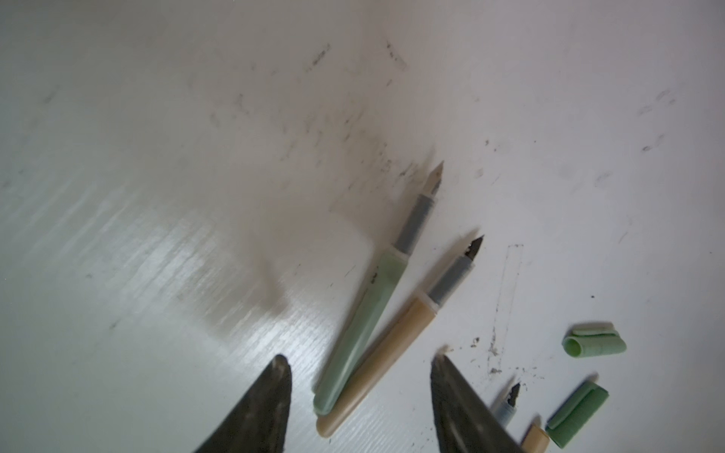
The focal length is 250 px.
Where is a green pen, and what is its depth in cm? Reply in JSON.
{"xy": [394, 260], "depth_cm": 11.9}
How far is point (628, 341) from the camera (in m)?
0.214
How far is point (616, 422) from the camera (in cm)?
24.2
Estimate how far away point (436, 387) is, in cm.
9.0
